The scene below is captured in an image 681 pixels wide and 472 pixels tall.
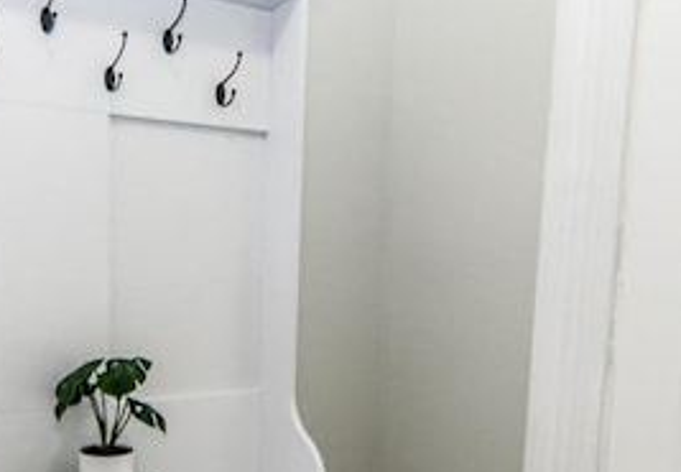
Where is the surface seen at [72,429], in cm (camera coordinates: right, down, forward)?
(-50, 36, 125)

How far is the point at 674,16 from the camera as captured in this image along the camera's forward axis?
145cm

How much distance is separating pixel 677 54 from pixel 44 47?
1.08 meters

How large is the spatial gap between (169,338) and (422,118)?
0.80 m

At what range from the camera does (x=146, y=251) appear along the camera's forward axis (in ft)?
4.60

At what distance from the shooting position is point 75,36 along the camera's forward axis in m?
1.30

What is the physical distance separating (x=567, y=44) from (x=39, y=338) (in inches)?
44.7

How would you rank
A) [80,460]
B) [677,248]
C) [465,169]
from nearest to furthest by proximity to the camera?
[80,460], [677,248], [465,169]

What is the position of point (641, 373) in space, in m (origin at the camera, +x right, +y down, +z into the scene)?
(0.52, 0.26, 1.43)

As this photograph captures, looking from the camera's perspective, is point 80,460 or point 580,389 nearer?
point 80,460

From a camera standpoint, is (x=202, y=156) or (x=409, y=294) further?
(x=409, y=294)

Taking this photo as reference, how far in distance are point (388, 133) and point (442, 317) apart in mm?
474

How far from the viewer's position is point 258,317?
156 centimetres

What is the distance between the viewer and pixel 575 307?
4.97 feet

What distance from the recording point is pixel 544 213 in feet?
5.20

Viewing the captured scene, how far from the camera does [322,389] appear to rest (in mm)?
1761

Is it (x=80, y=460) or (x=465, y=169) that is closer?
(x=80, y=460)

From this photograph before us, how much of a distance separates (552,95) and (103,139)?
872mm

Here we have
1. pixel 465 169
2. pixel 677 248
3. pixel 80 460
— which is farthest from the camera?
pixel 465 169

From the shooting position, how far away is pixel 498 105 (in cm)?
169

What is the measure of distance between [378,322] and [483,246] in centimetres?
34

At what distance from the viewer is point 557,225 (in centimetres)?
156

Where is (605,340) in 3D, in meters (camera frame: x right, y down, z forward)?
(0.47, 0.21, 1.47)
